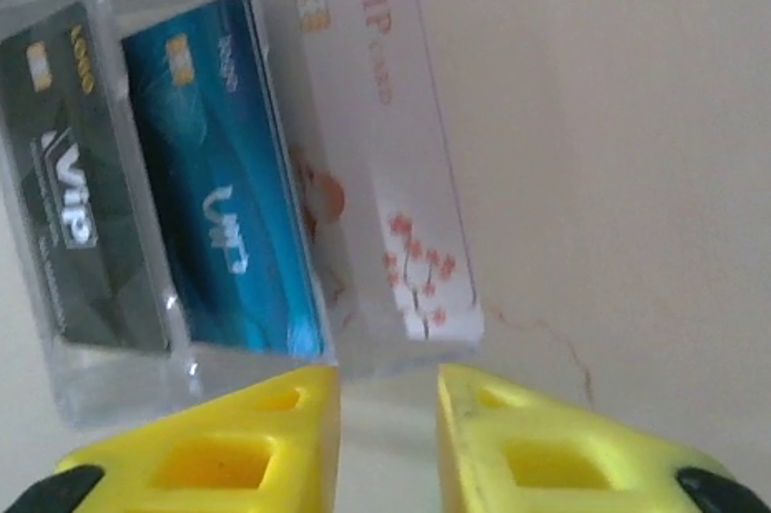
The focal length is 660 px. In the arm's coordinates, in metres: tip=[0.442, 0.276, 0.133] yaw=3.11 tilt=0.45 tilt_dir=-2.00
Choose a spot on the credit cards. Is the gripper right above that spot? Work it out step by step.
Credit cards: pixel (226, 198)
Going straight down, the gripper lands at: (340, 293)
Error right in the image: about -0.026 m
Error up in the image: about 0.022 m
Image right, in the arm's axes = (cos(yaw), sin(yaw)) = (cos(3.11), sin(3.11)) = (-1.000, 0.032)
Image up, in the arm's axes = (-sin(yaw), cos(yaw)) = (-0.032, -1.000)
Move = error right * image right + error up * image up = -0.026 * (-1.000, 0.032) + 0.022 * (-0.032, -1.000) = (0.025, -0.023) m
Target = tip + move = (0.442, 0.276) + (0.025, -0.023) = (0.467, 0.253) m
Distance to move = sqrt(0.025^2 + (-0.023)^2) = 0.034 m
Lined up (within 0.02 m)? 0.034 >= 0.02, so no
